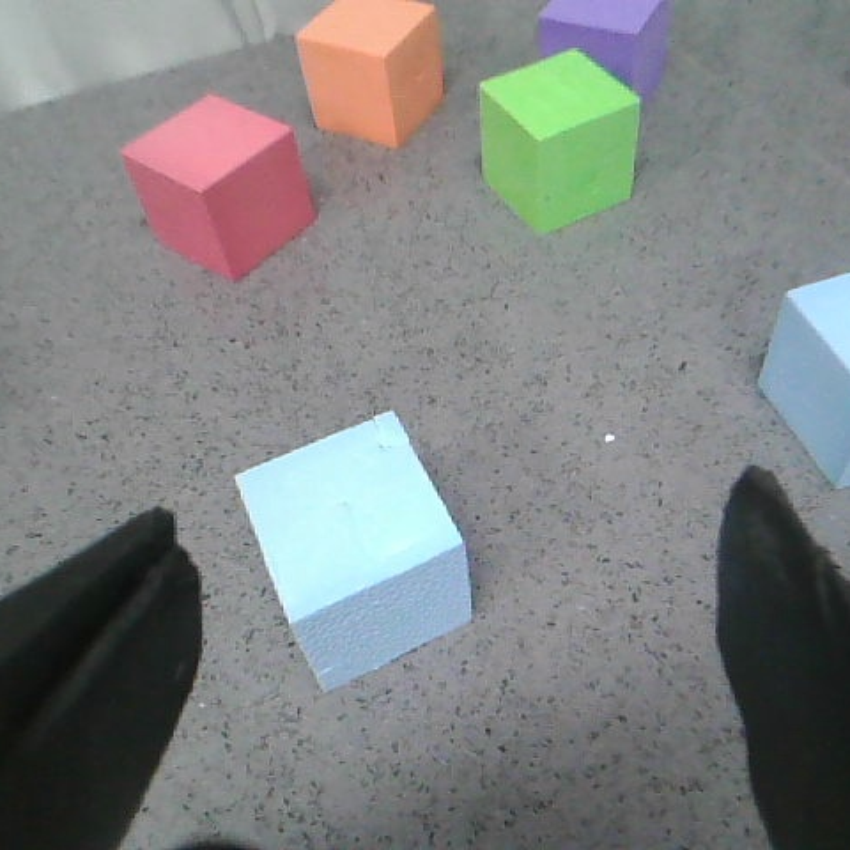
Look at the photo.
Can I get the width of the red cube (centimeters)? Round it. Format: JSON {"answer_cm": 9}
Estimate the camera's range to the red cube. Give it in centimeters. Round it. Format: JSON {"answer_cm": 41}
